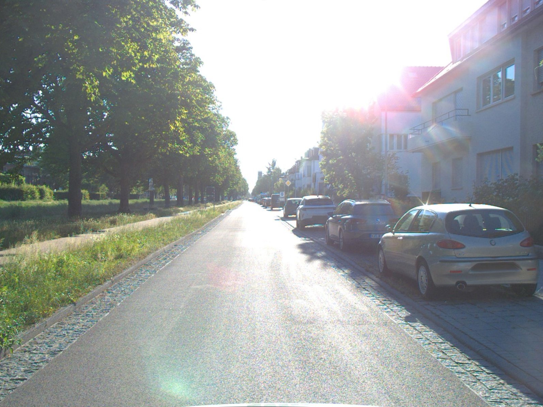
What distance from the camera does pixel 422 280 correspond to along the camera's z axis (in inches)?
343

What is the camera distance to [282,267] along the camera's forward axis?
38.7 ft

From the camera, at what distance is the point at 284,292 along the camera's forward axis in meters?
8.60

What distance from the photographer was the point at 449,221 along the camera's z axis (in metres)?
8.33

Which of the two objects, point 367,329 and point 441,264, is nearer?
point 367,329

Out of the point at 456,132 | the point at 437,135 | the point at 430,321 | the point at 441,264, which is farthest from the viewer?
the point at 437,135

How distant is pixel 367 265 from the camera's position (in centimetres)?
1198

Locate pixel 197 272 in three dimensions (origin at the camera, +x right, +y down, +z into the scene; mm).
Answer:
(-1470, 1301, 10891)

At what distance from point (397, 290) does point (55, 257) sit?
6.09 meters

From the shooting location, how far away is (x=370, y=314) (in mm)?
7392

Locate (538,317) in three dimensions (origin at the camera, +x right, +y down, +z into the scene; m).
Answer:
(3.33, 1.36, 6.92)

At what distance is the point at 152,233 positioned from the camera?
1855 centimetres

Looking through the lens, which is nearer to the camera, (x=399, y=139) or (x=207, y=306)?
(x=207, y=306)

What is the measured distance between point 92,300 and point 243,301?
2.28 meters

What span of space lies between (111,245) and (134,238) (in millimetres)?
2738

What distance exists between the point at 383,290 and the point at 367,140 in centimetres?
3299

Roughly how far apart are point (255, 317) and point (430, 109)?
25.4 m

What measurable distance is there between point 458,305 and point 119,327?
4.65 m

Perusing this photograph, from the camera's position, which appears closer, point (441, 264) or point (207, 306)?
point (207, 306)

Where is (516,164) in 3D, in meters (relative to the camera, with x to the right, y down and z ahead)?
(8.85, -1.34, 19.99)

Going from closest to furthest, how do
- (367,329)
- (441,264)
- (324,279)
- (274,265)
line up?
(367,329)
(441,264)
(324,279)
(274,265)

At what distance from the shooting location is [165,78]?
89.5 feet

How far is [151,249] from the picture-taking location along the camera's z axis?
14016 mm
